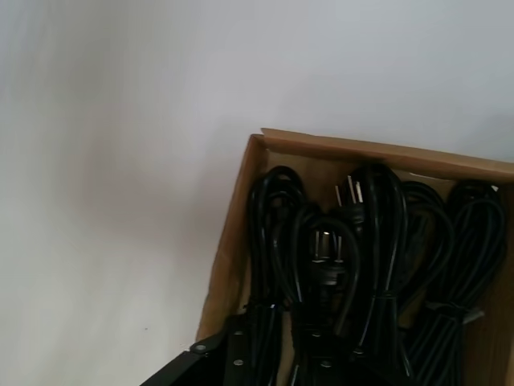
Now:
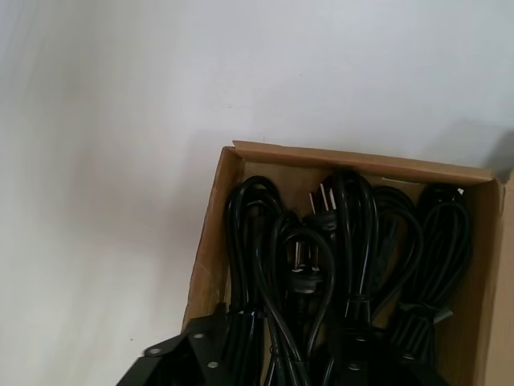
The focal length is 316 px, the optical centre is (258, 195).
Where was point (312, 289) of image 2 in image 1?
[334, 281]
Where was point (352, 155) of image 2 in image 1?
[383, 146]
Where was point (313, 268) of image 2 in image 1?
[336, 260]
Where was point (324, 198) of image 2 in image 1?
[352, 190]
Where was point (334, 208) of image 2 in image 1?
[361, 201]
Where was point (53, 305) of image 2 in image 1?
[69, 290]
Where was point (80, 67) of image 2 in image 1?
[106, 52]
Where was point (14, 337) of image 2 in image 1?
[30, 320]
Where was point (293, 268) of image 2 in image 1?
[314, 259]
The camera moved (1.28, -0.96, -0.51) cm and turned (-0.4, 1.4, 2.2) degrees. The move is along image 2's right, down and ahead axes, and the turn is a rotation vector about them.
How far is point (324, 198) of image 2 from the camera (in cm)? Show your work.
In image 1: (352, 190)
Lens distortion: small
With the camera's turn undone = (352, 190) rotated by (0.4, -1.4, -2.2) degrees = (343, 184)
Shift in x = 343 − 324 = 19 px
Pixels from centre = 343 − 258 = 85 px
Depth = (focal length × move right − pixels from centre × move ahead) ÷ shift = (316 × 1.28 − 85 × (-0.51)) ÷ 19 = (404.48 − (-43.35)) ÷ 19 = 447.83 ÷ 19 = 23.6 cm
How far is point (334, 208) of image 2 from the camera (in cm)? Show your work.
In image 1: (361, 201)
Lens distortion: small
With the camera's turn undone = (361, 201) rotated by (0.4, -1.4, -2.2) degrees = (353, 195)
Shift in x = 353 − 334 = 19 px
Pixels from centre = 353 − 258 = 95 px
Depth = (focal length × move right − pixels from centre × move ahead) ÷ shift = (316 × 1.28 − 95 × (-0.51)) ÷ 19 = (404.48 − (-48.45)) ÷ 19 = 452.93 ÷ 19 = 23.8 cm
